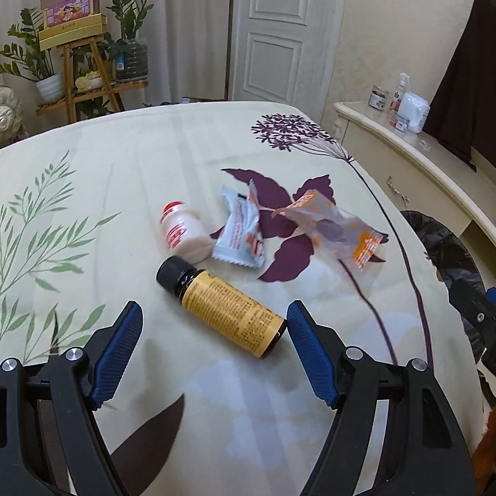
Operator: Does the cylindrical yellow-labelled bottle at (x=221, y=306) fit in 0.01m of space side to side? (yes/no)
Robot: No.
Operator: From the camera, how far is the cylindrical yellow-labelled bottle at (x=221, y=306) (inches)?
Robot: The camera is 4.4in from the cylindrical yellow-labelled bottle at (x=221, y=306).
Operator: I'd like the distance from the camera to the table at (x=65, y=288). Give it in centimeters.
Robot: I'd estimate 13.6cm.
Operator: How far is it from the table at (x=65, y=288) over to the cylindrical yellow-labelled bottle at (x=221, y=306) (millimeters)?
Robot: Roughly 104mm.
